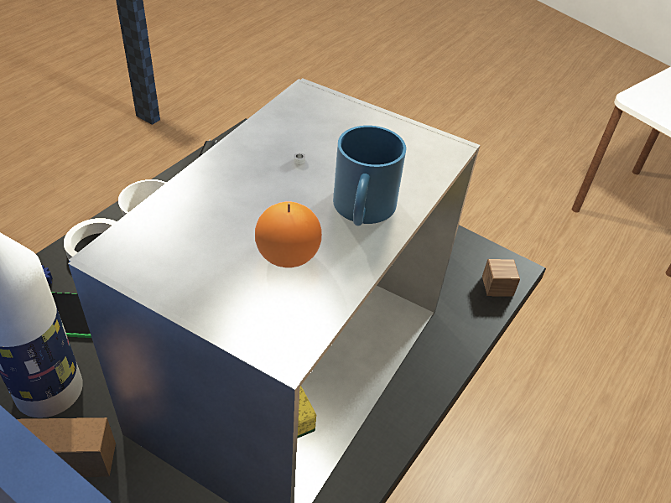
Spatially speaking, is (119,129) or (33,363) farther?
(119,129)

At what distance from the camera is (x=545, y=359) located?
1.903m

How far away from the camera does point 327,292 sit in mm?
633

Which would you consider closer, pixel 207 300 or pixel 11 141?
pixel 207 300

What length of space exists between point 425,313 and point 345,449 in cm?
26.6

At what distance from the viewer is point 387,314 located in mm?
1026

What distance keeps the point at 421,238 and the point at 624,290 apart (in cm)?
141.3

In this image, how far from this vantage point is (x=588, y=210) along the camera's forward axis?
7.805ft

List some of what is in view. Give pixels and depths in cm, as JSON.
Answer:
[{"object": "block", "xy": [501, 277], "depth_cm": 104.7}, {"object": "mug", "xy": [368, 176], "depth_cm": 65.5}]

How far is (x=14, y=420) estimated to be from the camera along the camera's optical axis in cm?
25.5

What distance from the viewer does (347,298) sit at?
629 mm

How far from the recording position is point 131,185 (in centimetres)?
104.2

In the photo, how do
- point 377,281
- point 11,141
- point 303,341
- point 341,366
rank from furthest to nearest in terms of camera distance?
point 11,141 → point 341,366 → point 377,281 → point 303,341

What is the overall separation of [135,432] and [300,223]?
400 mm

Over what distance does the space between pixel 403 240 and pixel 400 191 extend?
0.256 ft

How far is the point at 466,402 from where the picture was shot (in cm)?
178.4

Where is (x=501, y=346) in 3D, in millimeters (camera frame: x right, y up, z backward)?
(478, -275, -1925)

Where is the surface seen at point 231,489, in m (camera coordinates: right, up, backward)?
(-0.122, -0.278, -0.779)
